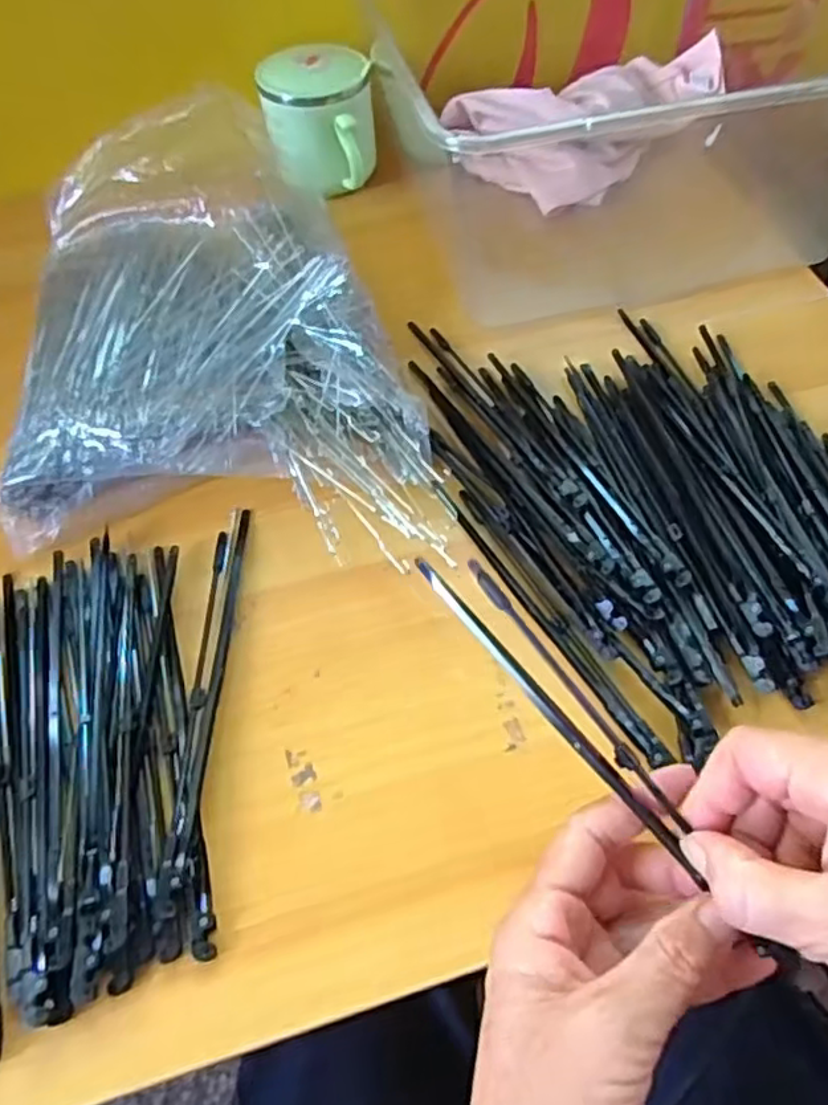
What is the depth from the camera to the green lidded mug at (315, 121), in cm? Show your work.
Edge pixels: (323, 43), (323, 197)
Actual size parallel to the image plane ≈ 11.1 cm
Apparent size = 197 - 43 = 154 px
Focal length ≈ 740 px
Distance from the camera = focal length * actual size / apparent size = 740 * 11.1 / 154 = 53.3 cm
